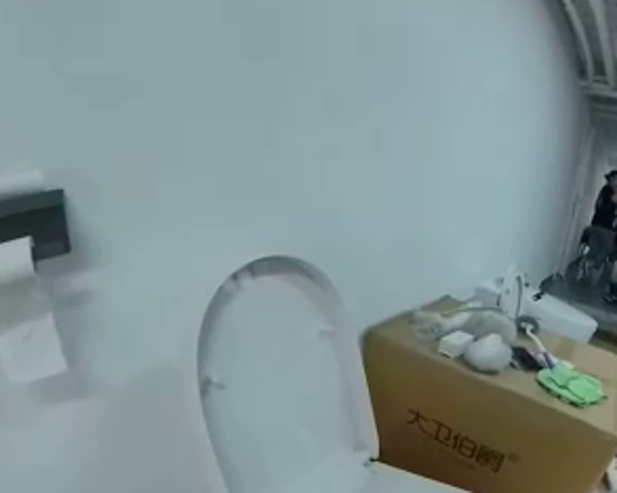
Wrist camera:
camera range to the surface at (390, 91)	89.1 cm
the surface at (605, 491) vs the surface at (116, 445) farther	the surface at (605, 491)
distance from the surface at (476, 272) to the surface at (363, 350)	89.1 cm
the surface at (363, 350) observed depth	98.5 cm
